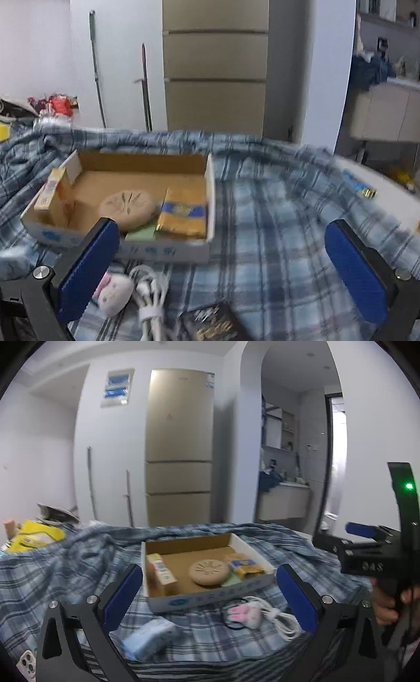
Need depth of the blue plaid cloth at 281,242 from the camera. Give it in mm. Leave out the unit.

283

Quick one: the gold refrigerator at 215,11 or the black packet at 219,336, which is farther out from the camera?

gold refrigerator

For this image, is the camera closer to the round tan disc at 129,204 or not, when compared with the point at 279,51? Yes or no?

yes

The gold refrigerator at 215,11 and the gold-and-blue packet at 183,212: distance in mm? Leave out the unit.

1053

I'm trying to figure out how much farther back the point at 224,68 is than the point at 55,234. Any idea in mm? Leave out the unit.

888

